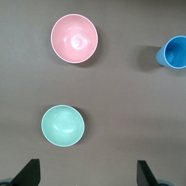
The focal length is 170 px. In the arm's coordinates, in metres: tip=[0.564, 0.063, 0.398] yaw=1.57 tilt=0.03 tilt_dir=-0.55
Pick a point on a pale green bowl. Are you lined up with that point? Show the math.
Pale green bowl: at (63, 126)
Where the gripper would land: (98, 105)
Error right in the image ≈ -0.121 m
Error up in the image ≈ -0.072 m
Image right, in the arm's axes = (cos(yaw), sin(yaw)) = (cos(1.57), sin(1.57)) = (0.001, 1.000)
Image up, in the arm's axes = (-sin(yaw), cos(yaw)) = (-1.000, 0.001)
Move = error right × image right + error up × image up = -0.121 × (0.001, 1.000) + (-0.072) × (-1.000, 0.001) = (0.072, -0.121) m
Goal = tip + move = (0.564, 0.063) + (0.072, -0.121) = (0.636, -0.058) m
Distance to move = √(0.072² + (-0.121)²) = 0.141 m
Lined up (within 0.02 m)? 0.141 ≥ 0.02, so no
